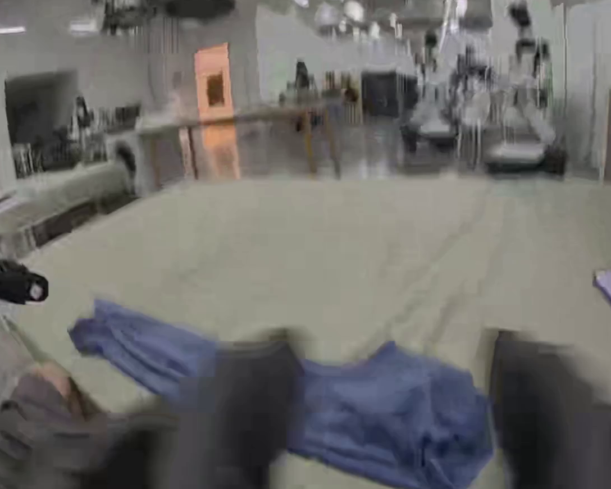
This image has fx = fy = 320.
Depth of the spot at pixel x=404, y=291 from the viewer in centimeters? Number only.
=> 54.5
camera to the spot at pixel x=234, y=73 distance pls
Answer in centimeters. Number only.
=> 704.8
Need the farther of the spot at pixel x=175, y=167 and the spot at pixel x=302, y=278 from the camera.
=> spot at pixel x=175, y=167
